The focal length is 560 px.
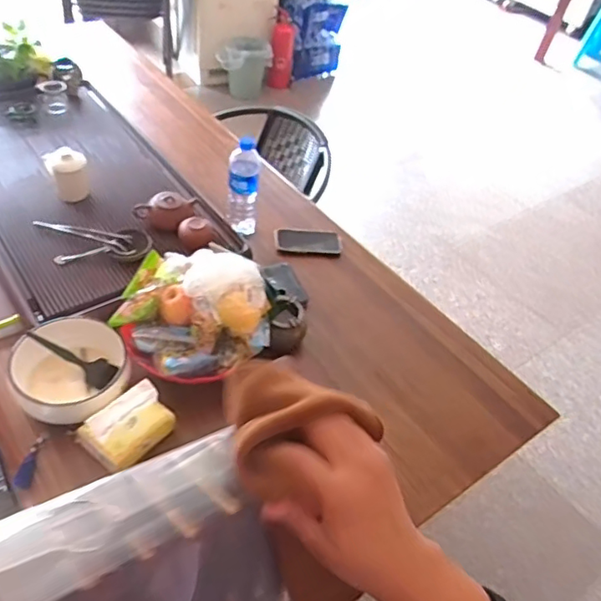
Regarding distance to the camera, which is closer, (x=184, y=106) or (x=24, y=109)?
(x=24, y=109)

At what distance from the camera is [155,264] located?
3.268 ft

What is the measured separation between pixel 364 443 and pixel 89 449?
2.075 ft

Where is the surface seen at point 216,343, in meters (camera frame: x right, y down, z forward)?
(-0.145, 0.073, 0.957)

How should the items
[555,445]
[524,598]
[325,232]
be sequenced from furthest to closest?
[555,445] → [524,598] → [325,232]

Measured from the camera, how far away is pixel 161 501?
319mm

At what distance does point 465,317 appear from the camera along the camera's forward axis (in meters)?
2.321

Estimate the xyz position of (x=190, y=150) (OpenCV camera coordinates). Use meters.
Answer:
(-0.305, -0.418, 1.560)

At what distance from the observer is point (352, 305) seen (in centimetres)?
120.6

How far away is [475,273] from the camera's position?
2.516 m

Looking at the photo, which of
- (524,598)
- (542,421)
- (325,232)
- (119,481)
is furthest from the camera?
(524,598)

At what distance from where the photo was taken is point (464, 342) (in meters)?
1.192

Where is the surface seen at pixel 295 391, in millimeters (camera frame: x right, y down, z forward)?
(-4, 61, 377)

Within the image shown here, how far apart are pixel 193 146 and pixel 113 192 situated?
0.357m

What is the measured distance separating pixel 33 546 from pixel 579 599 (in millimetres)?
1743

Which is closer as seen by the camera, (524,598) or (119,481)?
(119,481)

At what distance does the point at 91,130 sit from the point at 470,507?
150.5 cm

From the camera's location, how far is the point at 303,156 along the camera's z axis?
1.766 metres

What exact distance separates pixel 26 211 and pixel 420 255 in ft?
5.708

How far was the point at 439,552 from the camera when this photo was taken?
0.389 m

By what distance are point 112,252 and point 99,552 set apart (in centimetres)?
91.8

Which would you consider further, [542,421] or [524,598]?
[524,598]

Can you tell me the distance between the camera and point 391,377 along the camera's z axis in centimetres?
107.8
